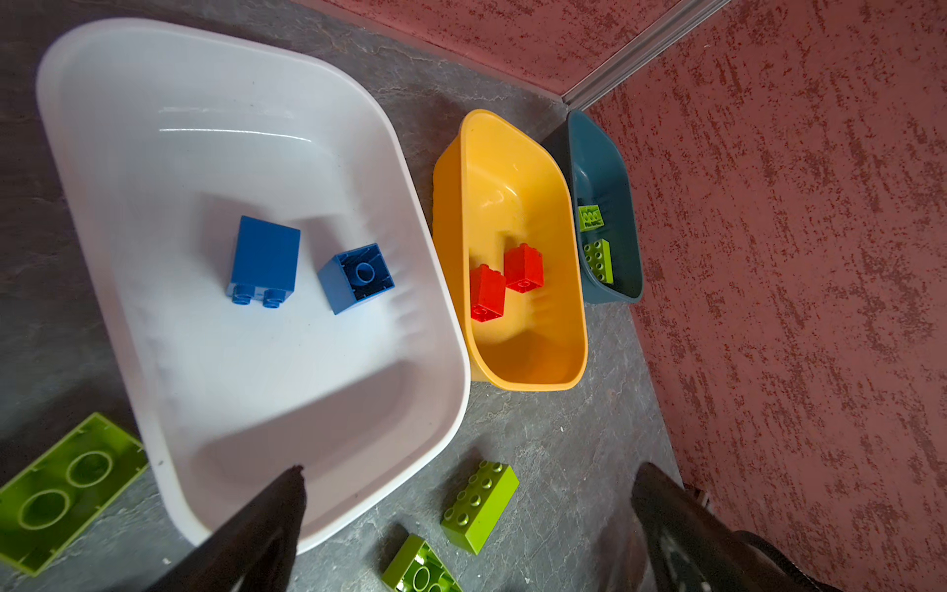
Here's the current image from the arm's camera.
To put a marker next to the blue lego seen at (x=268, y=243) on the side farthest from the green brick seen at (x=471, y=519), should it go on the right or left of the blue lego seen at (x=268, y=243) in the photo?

Left.

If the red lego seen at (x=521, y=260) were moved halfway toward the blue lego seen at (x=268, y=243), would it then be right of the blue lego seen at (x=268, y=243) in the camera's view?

Yes.

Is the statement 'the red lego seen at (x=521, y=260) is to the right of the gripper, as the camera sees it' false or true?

True.

